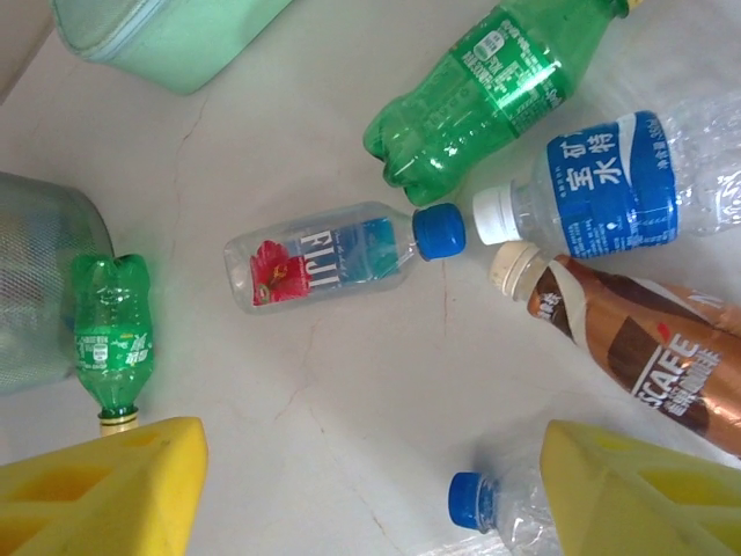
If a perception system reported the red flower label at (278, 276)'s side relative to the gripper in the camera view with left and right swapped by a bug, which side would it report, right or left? right
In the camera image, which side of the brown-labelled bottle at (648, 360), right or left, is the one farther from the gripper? right
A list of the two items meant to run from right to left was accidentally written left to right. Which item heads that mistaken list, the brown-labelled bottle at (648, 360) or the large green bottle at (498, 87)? the large green bottle
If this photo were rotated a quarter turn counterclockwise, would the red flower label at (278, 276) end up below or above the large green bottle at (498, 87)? below
